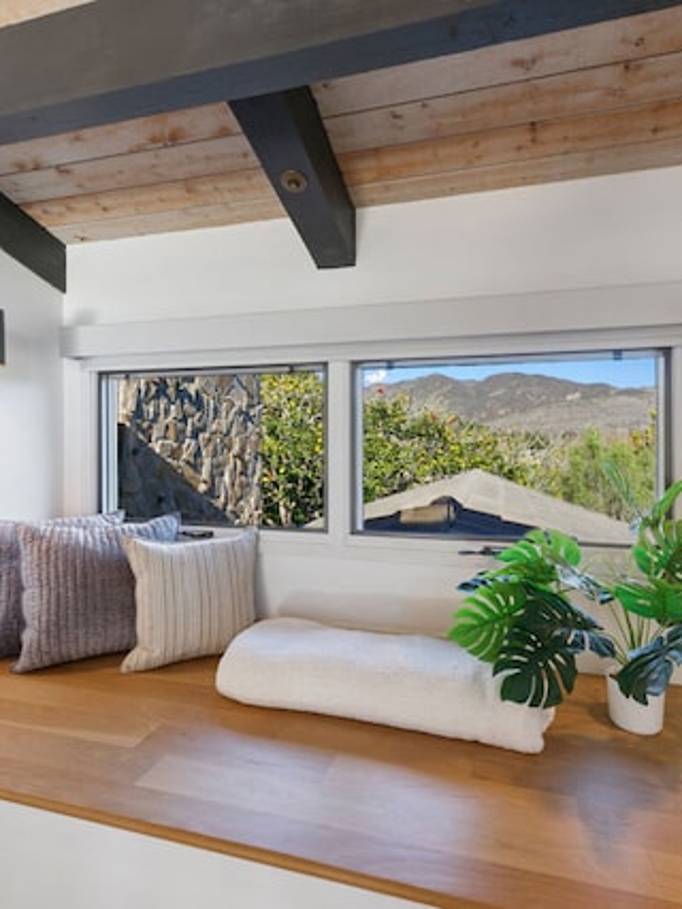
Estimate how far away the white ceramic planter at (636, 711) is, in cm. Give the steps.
Edge pixels: (608, 675), (658, 733)
Physical size ≈ 19.4 cm
Size in the image = √((658 − 608)² + (733 − 675)²) = 77 px
Focal length ≈ 500 px
Distance from the camera = focal length × physical size ÷ size in the image = 500 × 19.4 ÷ 77 = 126.0 cm
